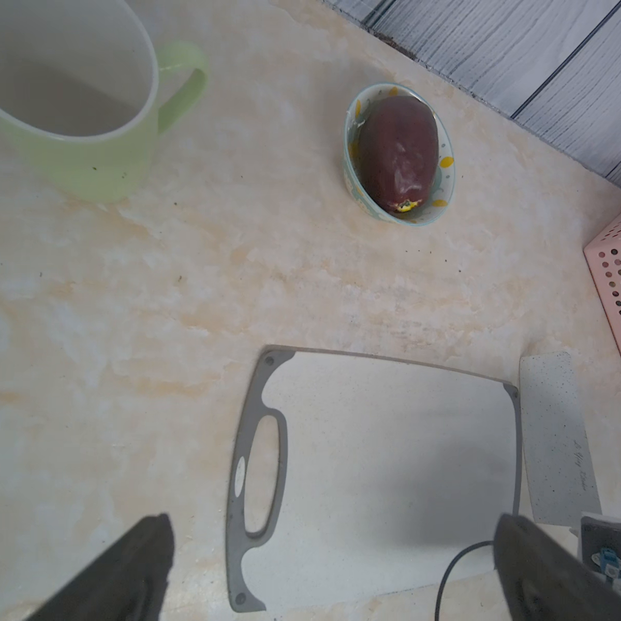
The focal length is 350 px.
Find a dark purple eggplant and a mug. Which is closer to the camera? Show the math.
Dark purple eggplant: pixel (399, 141), depth ≈ 28.5 cm
Mug: pixel (19, 61), depth ≈ 18.3 cm
Depths: 18.3 < 28.5
Closer: mug
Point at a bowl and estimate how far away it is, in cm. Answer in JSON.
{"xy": [379, 91], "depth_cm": 30.4}
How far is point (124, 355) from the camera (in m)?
0.252
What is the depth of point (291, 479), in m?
0.300
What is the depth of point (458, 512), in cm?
37.9
